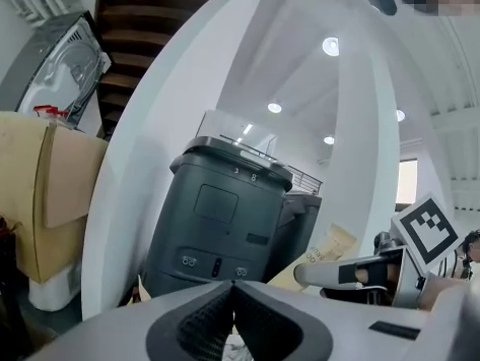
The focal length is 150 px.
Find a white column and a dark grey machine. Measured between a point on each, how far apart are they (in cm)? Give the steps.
White column: pixel (163, 114), depth ≈ 56.9 cm
Dark grey machine: pixel (217, 222), depth ≈ 59.6 cm
Offset across the image ≈ 51.0 cm
Depth offset = 59.6 - 56.9 = 2.7 cm
Straight-line distance = sqrt(offset across the image^2 + depth offset^2) = sqrt(51.0^2 + 2.7^2) = 51.1 cm
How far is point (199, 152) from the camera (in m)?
0.58
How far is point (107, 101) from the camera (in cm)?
148.1
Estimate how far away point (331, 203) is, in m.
0.57
